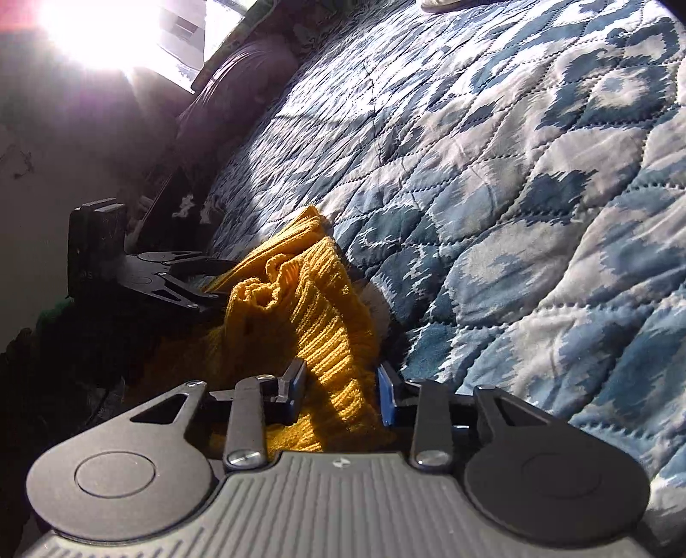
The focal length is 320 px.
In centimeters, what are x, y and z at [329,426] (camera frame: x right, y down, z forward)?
(-0.4, 5.4, 11.9)

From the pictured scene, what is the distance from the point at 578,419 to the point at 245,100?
1357 millimetres

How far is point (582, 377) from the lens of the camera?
0.078m

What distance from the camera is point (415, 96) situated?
0.232 m

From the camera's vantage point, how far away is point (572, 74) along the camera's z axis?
0.368 ft

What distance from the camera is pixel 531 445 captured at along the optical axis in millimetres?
53

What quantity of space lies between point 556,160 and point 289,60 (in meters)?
1.328

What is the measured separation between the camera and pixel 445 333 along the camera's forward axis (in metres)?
0.132

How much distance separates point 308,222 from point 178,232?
1.612ft

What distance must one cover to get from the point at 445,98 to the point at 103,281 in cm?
29.5

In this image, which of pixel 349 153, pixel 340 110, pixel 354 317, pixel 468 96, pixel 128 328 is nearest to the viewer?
pixel 354 317

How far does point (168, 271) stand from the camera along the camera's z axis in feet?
0.812

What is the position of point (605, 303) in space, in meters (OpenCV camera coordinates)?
(0.090, 0.005, 0.080)

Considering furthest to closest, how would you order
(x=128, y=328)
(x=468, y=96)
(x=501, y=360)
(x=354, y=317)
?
(x=128, y=328)
(x=468, y=96)
(x=354, y=317)
(x=501, y=360)

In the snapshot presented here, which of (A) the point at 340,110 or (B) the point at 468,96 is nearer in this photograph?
(B) the point at 468,96

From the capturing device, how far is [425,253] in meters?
0.155

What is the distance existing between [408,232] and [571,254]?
9.2cm

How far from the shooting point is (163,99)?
5.023ft

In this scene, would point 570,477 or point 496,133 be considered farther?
point 496,133

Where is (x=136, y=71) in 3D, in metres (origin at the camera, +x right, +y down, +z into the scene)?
(-1.265, -1.360, 1.336)

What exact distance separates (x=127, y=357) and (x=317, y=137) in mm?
333

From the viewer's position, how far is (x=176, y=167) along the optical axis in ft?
5.330
